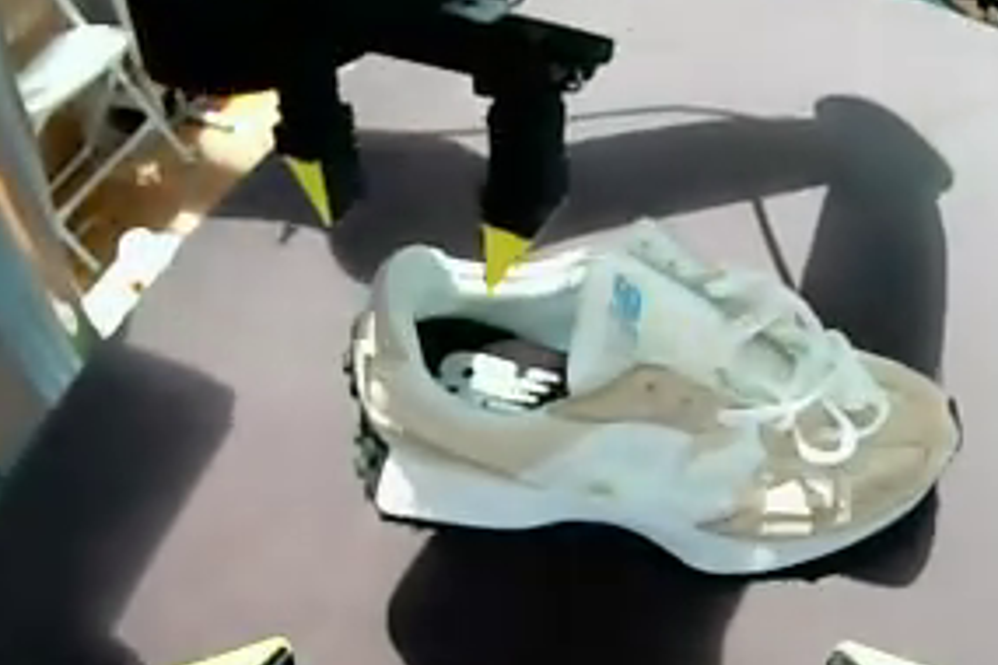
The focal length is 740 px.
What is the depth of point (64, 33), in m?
1.419
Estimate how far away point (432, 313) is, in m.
0.322
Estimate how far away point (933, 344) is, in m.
0.429
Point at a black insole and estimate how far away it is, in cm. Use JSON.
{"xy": [509, 376], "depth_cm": 34.2}
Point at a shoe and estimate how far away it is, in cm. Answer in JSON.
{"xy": [660, 393], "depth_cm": 27.6}
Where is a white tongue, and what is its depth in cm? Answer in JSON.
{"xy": [642, 313], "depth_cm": 27.8}
